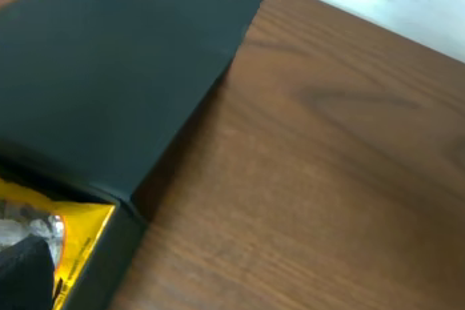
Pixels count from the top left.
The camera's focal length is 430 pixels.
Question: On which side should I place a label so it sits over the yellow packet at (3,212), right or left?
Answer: Left

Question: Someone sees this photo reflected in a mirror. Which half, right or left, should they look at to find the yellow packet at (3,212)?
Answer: Right

